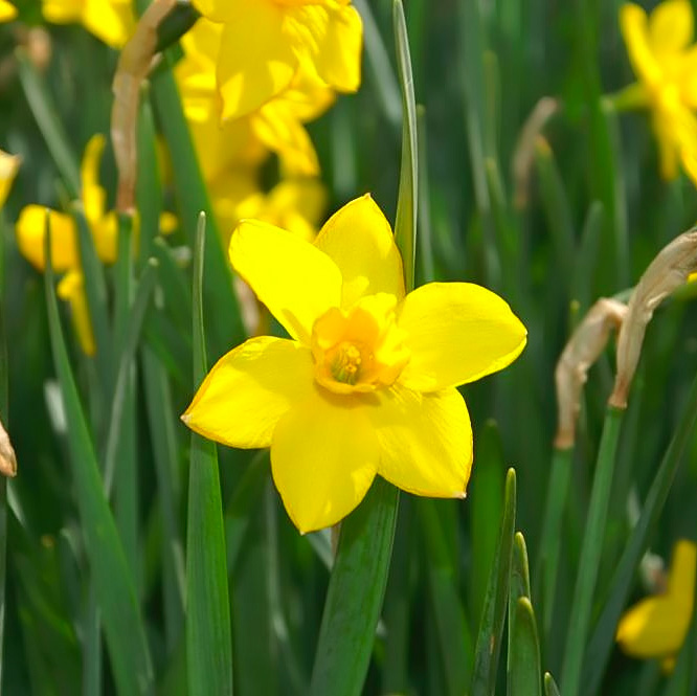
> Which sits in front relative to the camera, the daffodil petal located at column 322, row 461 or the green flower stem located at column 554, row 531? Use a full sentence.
Looking at the daffodil petal located at column 322, row 461 and the green flower stem located at column 554, row 531, the camera sits closer to the daffodil petal.
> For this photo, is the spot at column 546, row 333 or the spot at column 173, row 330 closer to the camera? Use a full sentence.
For the spot at column 546, row 333 versus the spot at column 173, row 330, closer to the camera is the spot at column 173, row 330.
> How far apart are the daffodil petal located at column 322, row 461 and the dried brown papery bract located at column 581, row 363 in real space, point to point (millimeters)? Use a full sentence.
The distance of the daffodil petal located at column 322, row 461 from the dried brown papery bract located at column 581, row 363 is about 78 millimeters.
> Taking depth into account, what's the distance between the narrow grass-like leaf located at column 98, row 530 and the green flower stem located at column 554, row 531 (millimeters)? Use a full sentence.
distance from the narrow grass-like leaf located at column 98, row 530 to the green flower stem located at column 554, row 531 is roughly 107 millimeters
